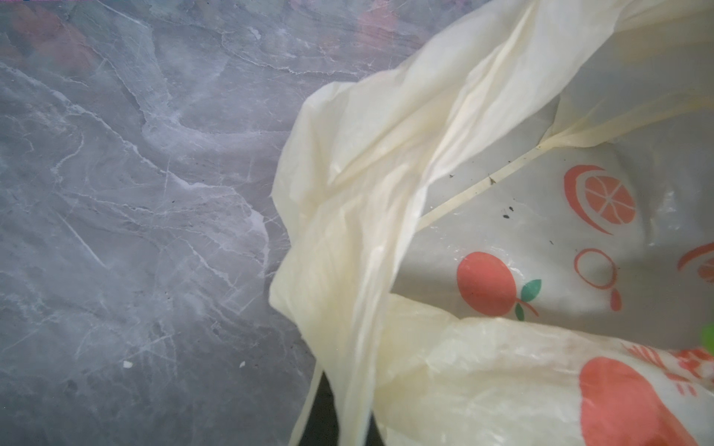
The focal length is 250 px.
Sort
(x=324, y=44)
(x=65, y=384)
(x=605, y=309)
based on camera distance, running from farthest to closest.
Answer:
(x=324, y=44)
(x=605, y=309)
(x=65, y=384)

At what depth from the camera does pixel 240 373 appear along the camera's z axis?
0.154m

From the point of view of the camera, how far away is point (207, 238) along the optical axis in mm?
188

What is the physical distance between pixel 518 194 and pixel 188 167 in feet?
0.915

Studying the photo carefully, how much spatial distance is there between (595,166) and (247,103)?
0.326 metres

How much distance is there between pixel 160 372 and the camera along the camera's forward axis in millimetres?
152

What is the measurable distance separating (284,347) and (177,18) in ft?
1.236

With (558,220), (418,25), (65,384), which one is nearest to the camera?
(65,384)

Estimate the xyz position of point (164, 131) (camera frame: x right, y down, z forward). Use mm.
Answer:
(-164, -81, 228)

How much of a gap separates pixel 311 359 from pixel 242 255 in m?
0.084

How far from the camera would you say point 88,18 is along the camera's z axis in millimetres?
297

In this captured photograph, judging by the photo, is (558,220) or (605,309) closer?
(605,309)

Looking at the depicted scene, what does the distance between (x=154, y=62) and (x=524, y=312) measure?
0.406 metres

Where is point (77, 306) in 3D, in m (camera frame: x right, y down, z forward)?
(-0.177, 0.050, 0.166)

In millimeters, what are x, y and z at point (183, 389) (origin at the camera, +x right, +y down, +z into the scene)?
(-95, 91, 149)

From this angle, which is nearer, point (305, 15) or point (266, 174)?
point (266, 174)

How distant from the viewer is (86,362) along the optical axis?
0.153m

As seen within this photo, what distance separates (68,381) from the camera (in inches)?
5.84

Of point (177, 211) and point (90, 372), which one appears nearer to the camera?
point (90, 372)

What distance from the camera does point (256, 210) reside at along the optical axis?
19.9 cm

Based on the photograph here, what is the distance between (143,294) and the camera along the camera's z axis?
170 mm

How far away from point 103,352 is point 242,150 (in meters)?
0.164

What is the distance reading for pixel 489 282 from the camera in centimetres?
17.9
